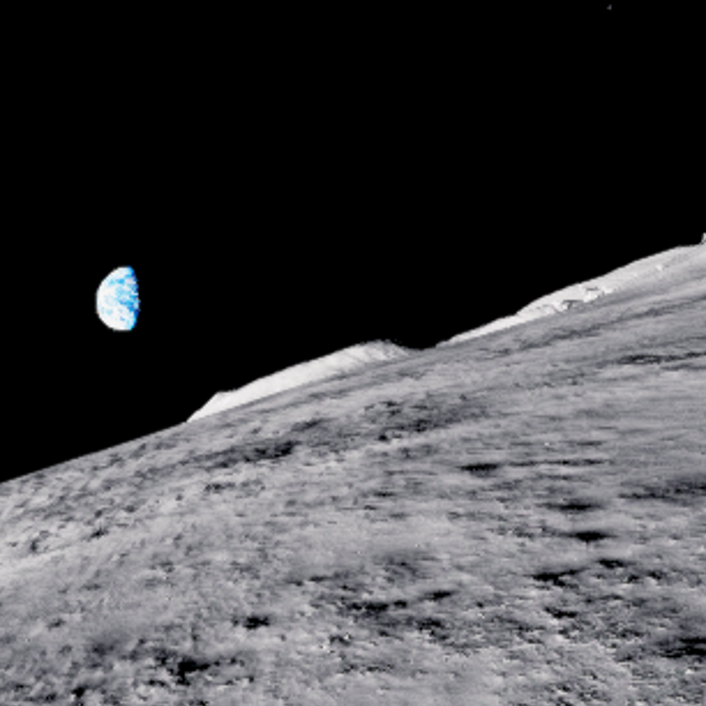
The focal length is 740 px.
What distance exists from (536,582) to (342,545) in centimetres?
398

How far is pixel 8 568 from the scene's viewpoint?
1969cm

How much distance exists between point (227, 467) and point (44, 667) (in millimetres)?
15382

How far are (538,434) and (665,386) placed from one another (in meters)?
3.70

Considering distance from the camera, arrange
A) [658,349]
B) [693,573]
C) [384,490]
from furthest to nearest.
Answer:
[658,349]
[384,490]
[693,573]

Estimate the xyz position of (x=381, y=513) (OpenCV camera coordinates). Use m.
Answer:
(0.51, 2.64, 12.52)

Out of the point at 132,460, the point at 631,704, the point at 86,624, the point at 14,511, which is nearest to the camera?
the point at 631,704

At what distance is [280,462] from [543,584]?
49.1ft

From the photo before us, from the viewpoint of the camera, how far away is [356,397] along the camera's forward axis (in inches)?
1451

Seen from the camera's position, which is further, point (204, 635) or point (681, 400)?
point (681, 400)

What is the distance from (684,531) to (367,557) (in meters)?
4.21

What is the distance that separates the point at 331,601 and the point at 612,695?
4213mm

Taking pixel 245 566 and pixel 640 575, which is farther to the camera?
pixel 245 566

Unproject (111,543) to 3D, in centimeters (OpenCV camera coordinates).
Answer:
(-560, 440, 1794)

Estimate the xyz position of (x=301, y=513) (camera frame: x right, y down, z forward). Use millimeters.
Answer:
(-952, 3001, 14318)

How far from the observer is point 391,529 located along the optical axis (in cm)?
1145

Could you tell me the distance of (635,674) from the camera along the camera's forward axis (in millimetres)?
5798

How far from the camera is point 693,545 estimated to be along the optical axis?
7747 millimetres

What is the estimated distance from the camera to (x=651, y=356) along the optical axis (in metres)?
21.5

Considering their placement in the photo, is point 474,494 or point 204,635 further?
point 474,494

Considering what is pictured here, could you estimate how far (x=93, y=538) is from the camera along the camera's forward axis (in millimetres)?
19718

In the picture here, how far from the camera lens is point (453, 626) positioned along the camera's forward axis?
7.55m

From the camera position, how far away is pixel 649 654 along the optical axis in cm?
602
